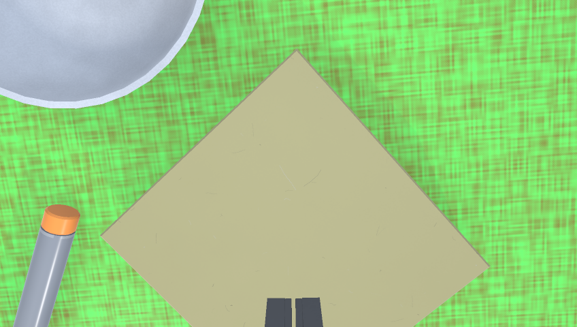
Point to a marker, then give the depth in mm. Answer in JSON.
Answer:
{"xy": [47, 266], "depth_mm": 226}

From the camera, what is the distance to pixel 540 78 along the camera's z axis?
21.5cm

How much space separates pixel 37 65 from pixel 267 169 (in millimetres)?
122

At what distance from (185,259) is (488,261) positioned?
160mm

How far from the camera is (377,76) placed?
21.8 centimetres

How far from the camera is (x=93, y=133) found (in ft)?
0.752

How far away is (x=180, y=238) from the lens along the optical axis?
0.202 m

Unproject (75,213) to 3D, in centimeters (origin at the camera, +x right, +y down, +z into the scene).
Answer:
(-11.4, 2.7, 23.0)

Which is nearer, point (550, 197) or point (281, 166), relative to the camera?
point (281, 166)

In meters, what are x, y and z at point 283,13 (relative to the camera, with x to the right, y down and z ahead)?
(-0.003, -0.075, 0.214)

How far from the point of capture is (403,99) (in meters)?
0.220

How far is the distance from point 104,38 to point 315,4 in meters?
0.107

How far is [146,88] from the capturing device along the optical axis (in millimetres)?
224

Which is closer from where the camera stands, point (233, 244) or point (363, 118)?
point (233, 244)

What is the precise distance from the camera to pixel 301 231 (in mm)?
199

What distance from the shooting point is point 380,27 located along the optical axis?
0.214 meters

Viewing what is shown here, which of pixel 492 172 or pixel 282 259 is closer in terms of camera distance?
pixel 282 259

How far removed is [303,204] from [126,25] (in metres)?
0.125

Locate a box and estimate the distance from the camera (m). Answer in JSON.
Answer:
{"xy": [294, 218], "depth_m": 0.198}
